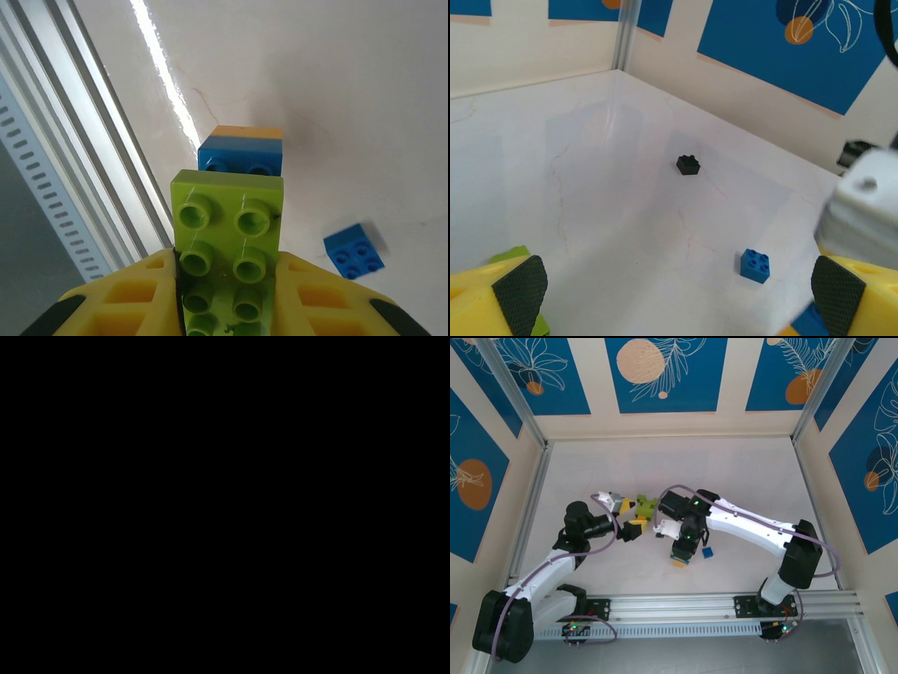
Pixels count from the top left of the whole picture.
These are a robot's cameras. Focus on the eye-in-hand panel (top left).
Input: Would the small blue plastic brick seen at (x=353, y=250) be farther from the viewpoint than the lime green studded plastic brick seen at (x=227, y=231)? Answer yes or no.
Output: yes
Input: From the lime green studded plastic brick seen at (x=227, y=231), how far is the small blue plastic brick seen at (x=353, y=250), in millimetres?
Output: 165 millimetres
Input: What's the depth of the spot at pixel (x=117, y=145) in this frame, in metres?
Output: 0.234 metres
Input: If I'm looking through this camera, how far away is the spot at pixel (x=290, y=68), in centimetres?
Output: 18.8 centimetres
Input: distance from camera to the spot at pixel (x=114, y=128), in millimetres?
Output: 230 millimetres
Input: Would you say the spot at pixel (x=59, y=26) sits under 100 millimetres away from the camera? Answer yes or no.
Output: no
